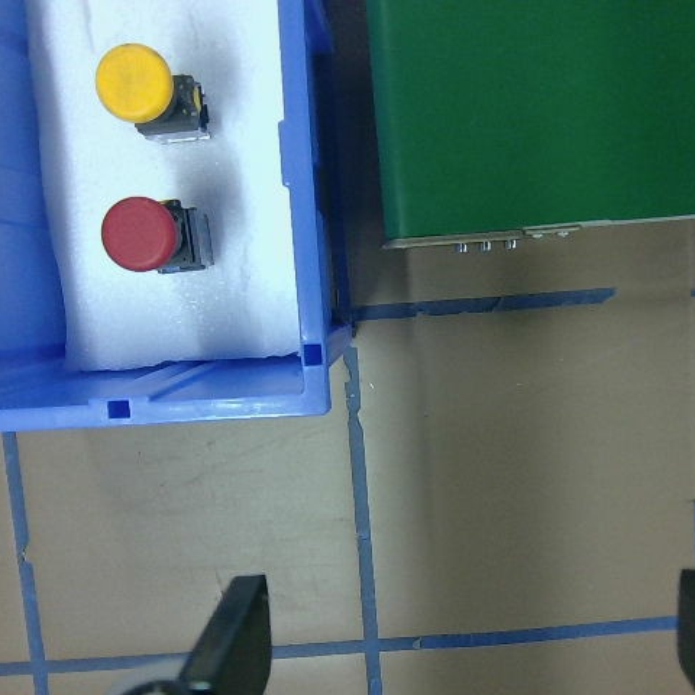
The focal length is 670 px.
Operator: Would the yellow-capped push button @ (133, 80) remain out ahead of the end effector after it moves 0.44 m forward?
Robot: Nope
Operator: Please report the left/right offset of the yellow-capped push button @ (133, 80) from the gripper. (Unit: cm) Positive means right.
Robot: -15.6
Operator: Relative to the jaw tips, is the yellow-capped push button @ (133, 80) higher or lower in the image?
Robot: Higher
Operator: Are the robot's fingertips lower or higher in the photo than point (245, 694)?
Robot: Higher
